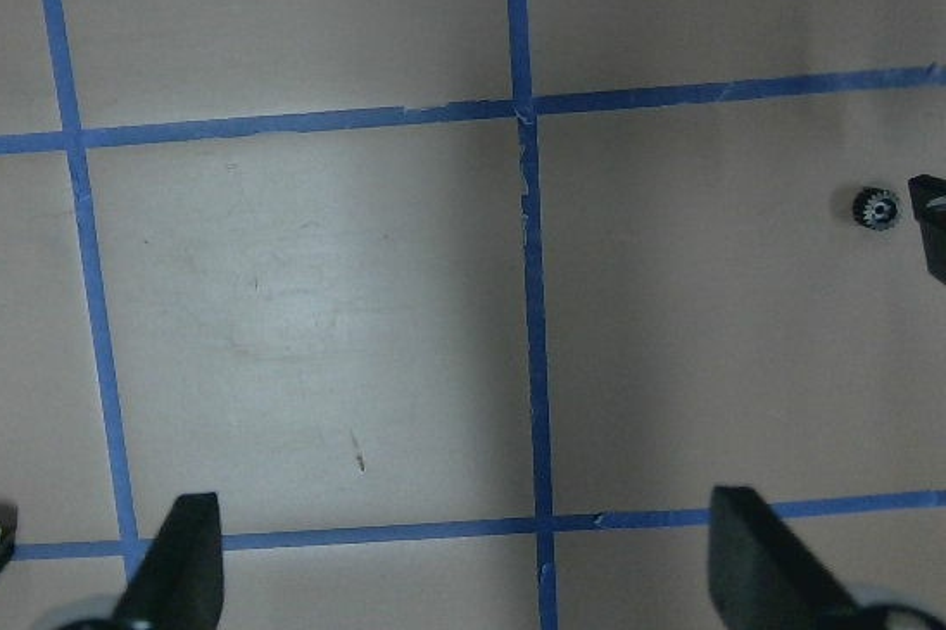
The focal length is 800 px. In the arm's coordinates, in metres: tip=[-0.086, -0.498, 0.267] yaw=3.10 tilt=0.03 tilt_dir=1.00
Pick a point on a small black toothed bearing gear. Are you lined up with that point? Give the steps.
Small black toothed bearing gear: at (874, 206)
Where the gripper would land: (431, 255)
Offset right in the image ~ 0.231 m
Offset up in the image ~ 0.024 m
Image right, in the arm's axes = (cos(yaw), sin(yaw)) = (cos(3.10), sin(3.10)) = (-0.999, 0.042)
Image up, in the arm's axes = (-sin(yaw), cos(yaw)) = (-0.042, -0.999)
Move = offset right * image right + offset up * image up = 0.231 * (-0.999, 0.042) + 0.024 * (-0.042, -0.999) = (-0.232, -0.014) m
Goal = tip + move = (-0.086, -0.498) + (-0.232, -0.014) = (-0.318, -0.512) m
Length of the move = sqrt((-0.232)**2 + (-0.014)**2) = 0.232 m
Lined up (within 0.02 m)? 0.232 >= 0.02, so no
